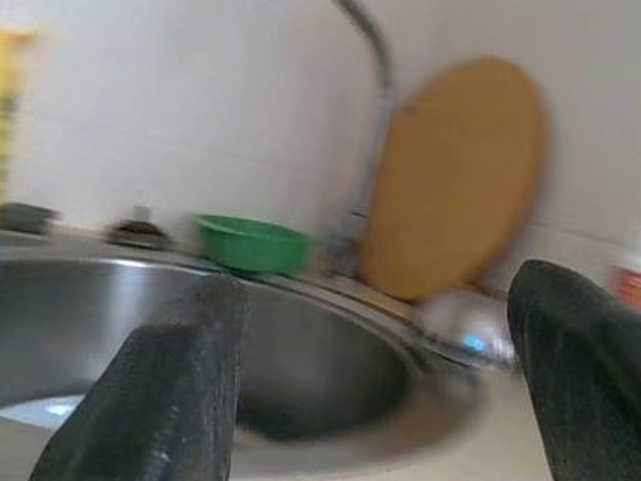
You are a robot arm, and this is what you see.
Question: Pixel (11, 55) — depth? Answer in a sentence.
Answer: The distance between the camera and pixel (11, 55) comes out to 60.9 centimeters.

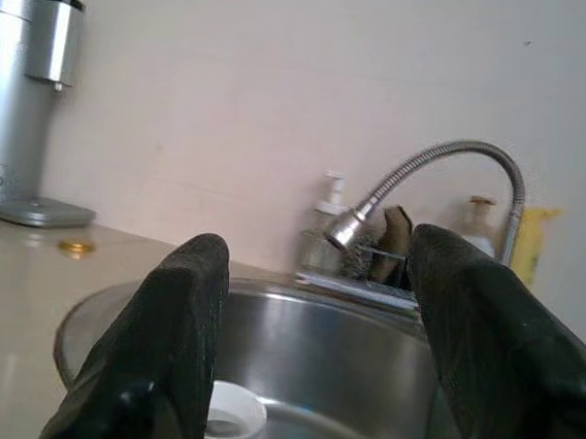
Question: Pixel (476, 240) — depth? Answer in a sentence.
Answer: The distance between the camera and pixel (476, 240) comes out to 59.2 centimeters.

